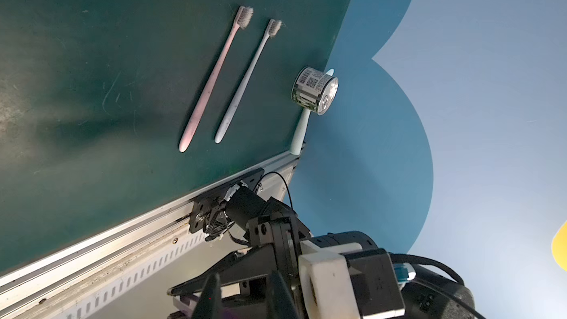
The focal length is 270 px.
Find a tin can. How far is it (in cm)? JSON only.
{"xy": [315, 87], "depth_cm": 50.9}
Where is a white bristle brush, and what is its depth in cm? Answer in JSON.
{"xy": [245, 11], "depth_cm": 32.2}
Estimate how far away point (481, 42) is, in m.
0.505
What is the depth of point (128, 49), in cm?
23.8
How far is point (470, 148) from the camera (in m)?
0.541
